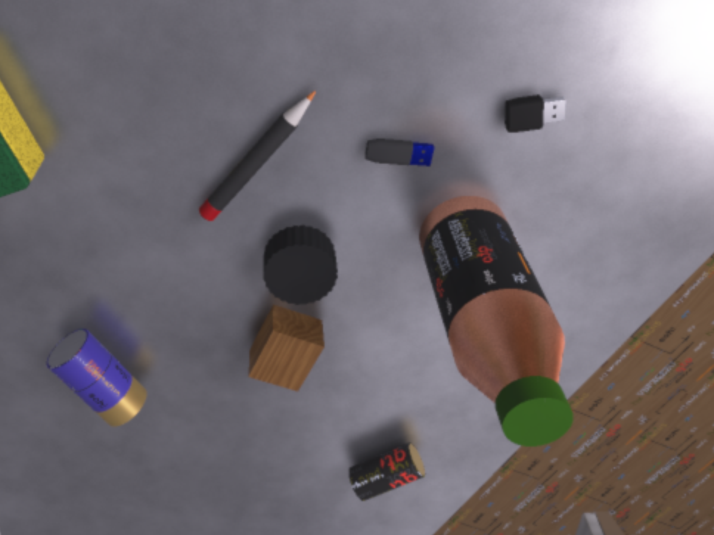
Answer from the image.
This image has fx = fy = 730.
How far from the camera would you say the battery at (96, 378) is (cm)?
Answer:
44.6 cm
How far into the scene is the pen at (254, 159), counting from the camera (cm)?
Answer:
39.0 cm
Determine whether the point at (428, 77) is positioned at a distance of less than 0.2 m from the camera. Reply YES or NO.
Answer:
NO
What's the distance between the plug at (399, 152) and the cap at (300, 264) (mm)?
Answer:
85 mm
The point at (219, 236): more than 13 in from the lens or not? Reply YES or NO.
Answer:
YES
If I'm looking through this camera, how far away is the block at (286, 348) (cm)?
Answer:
45.1 cm
